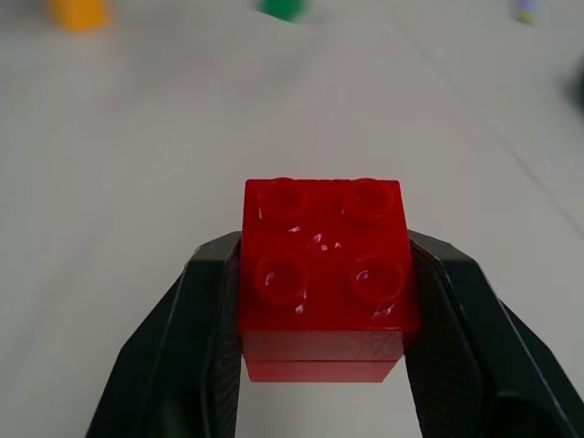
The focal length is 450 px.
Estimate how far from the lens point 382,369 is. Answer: 9.8 cm
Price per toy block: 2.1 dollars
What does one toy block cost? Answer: One toy block costs 2.1 dollars.
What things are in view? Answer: A red studded block in a black gripper, a pale surface, and blurry orange, green, purple-and-yellowish and dark objects at the edges.
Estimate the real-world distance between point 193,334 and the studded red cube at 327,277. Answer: 2.8 cm
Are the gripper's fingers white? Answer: No, they're black.
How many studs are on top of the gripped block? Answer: Four studs.
